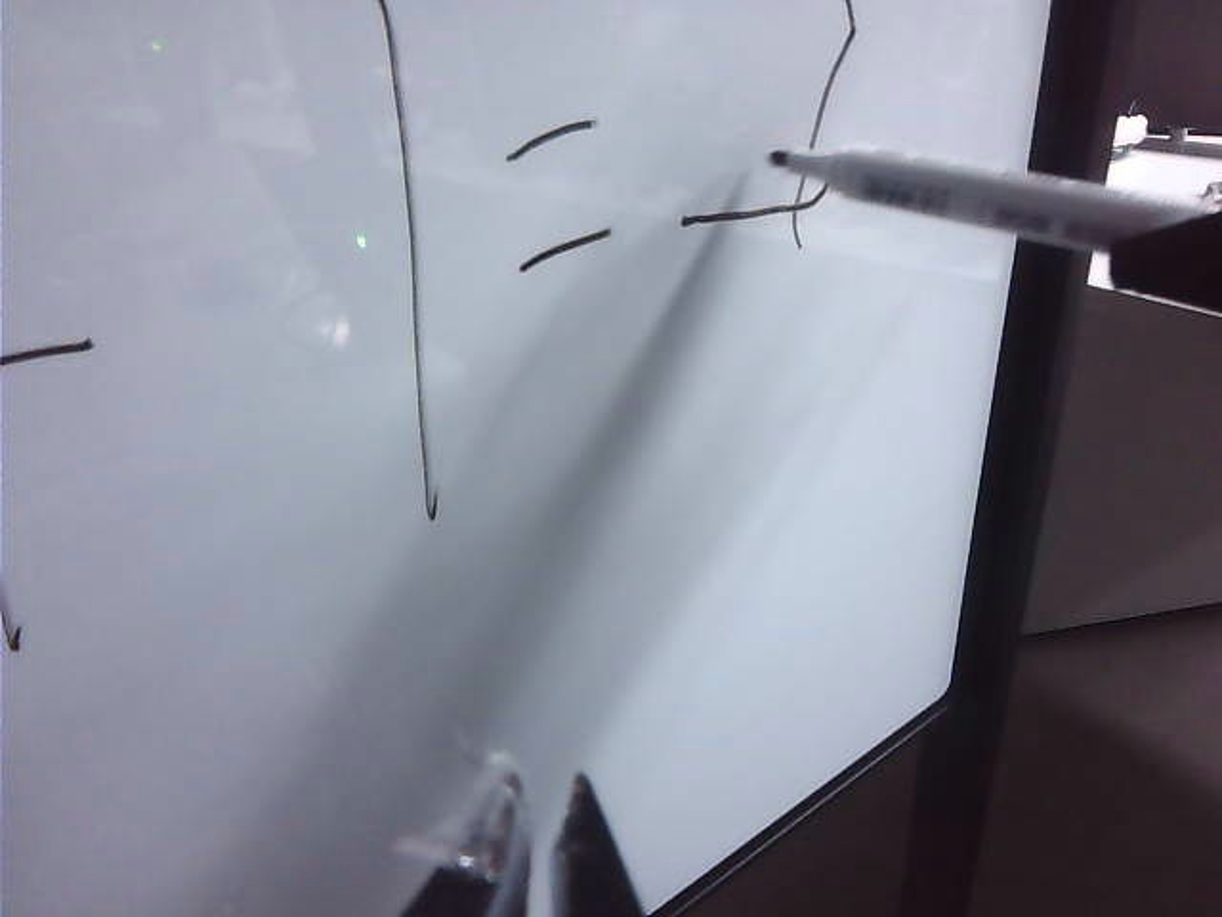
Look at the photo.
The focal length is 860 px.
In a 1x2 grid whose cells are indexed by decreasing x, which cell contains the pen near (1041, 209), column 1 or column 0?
Column 0.
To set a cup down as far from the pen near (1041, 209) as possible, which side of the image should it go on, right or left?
Left.
